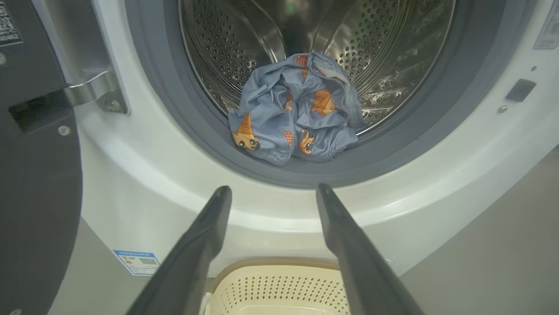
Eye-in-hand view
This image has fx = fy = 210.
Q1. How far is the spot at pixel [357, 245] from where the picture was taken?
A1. 0.070 meters.

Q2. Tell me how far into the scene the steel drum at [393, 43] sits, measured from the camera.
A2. 0.456 meters.

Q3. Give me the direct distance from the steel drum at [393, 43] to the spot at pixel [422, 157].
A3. 0.325 meters.

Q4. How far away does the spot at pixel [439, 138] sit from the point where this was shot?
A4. 0.234 meters.

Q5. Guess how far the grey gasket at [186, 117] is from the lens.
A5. 0.196 meters.

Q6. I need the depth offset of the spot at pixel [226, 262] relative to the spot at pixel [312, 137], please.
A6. 0.084 meters.

